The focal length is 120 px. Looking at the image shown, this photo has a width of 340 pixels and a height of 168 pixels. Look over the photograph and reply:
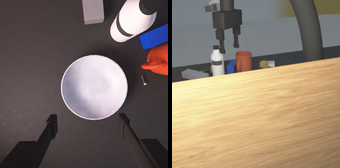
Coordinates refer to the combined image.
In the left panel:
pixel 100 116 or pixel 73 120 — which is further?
pixel 73 120

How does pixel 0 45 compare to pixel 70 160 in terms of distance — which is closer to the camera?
pixel 0 45

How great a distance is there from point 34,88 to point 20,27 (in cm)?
17.4

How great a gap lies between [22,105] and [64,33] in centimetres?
25.3

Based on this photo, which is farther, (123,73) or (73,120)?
(73,120)

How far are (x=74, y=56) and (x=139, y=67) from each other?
0.618 ft

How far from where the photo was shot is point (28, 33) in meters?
0.33

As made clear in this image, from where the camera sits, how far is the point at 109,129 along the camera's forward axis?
0.37 meters

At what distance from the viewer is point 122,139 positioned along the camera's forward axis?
1.235 ft

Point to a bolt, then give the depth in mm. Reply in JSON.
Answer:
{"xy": [144, 82], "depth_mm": 330}

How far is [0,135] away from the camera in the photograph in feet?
1.29

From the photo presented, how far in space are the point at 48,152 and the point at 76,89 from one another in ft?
0.80

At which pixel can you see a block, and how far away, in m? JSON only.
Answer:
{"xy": [165, 33], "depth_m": 0.268}

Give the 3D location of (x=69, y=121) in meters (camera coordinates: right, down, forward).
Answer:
(-0.047, 0.120, 0.372)

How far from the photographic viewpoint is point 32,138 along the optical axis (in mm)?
391

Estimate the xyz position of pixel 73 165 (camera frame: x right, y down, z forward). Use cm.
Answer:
(-3.8, 28.3, 40.5)

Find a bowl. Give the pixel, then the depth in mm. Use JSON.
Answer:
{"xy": [94, 87], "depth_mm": 342}

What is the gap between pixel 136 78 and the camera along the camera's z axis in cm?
33.5

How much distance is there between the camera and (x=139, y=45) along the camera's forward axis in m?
0.32

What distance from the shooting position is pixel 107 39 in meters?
0.32

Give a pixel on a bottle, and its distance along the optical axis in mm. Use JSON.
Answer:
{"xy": [134, 18], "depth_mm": 185}
